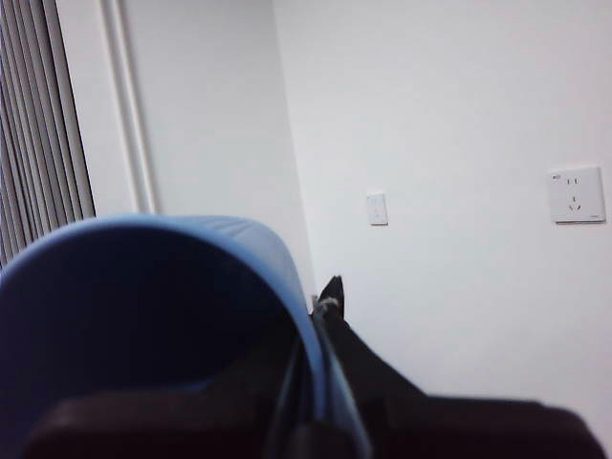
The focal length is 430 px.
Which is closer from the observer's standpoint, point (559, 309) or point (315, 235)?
point (559, 309)

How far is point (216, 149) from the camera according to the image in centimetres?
125.3

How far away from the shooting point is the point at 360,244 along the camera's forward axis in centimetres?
124.4

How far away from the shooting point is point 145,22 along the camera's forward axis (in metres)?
1.13

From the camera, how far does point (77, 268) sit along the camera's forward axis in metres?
0.13

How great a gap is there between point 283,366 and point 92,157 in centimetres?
125.2

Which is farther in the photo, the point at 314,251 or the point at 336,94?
the point at 314,251

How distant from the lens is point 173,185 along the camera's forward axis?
119.5cm

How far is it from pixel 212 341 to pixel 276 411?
121 millimetres

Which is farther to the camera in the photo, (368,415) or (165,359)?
(165,359)

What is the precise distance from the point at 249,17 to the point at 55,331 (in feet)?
4.37

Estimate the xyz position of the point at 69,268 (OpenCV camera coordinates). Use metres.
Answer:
(-0.072, 0.012, 0.128)

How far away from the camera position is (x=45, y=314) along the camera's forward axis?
4.84 inches

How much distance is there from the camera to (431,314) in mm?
1053

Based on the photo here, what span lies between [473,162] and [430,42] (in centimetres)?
27.3

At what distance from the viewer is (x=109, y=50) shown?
1.08 m

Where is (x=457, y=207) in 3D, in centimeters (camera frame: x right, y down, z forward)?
(31.0, -4.3, 93.0)

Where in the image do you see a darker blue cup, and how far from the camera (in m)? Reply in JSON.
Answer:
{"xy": [144, 316], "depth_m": 0.164}
